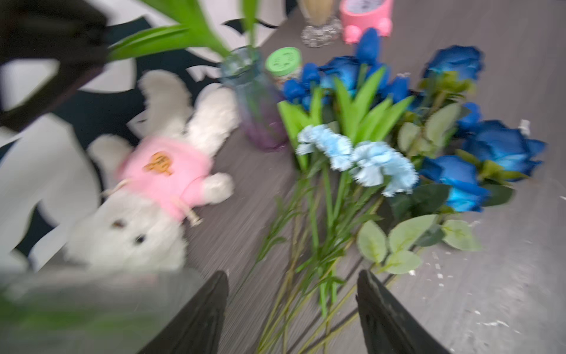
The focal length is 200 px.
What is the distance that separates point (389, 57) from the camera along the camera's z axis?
0.388 m

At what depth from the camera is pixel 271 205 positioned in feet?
1.025

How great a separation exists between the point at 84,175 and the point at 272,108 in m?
0.402

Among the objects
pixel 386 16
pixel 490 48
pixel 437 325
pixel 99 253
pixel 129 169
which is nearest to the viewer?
pixel 437 325

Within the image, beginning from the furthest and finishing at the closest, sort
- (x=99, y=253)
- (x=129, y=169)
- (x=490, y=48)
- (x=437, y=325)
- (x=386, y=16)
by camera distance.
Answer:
1. (x=386, y=16)
2. (x=490, y=48)
3. (x=129, y=169)
4. (x=99, y=253)
5. (x=437, y=325)

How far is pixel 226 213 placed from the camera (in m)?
0.327

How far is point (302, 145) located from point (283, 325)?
20.5 centimetres

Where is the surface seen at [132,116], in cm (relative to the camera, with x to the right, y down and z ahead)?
(-32.6, -10.4, 41.2)

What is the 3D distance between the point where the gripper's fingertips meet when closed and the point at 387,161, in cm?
16.9

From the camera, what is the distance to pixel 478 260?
0.218 metres

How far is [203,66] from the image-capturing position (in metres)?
0.481

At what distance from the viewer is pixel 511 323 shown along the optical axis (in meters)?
0.190

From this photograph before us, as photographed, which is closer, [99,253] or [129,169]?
[99,253]

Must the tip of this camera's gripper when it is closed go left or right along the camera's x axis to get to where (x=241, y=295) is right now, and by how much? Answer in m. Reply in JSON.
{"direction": "left", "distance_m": 0.063}

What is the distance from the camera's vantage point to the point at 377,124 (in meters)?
0.260

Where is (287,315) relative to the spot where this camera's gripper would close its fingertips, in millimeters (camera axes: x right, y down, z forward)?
(-1, 115, 144)

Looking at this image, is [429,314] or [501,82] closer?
[429,314]

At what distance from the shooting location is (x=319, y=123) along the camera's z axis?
0.285 m

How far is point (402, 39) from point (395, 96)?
228mm

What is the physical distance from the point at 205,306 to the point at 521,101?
1.440 feet

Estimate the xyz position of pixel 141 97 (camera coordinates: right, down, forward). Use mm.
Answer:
(-307, -142, 412)

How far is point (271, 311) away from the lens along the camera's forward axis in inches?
9.73

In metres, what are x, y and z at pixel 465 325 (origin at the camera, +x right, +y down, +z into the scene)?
(0.177, 0.146, 0.198)

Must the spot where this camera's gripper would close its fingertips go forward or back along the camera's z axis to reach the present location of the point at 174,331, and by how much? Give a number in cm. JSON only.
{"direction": "back", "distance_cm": 3.8}

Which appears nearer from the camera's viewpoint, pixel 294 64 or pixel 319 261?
pixel 319 261

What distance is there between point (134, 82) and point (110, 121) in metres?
0.086

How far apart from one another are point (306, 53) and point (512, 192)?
0.424 m
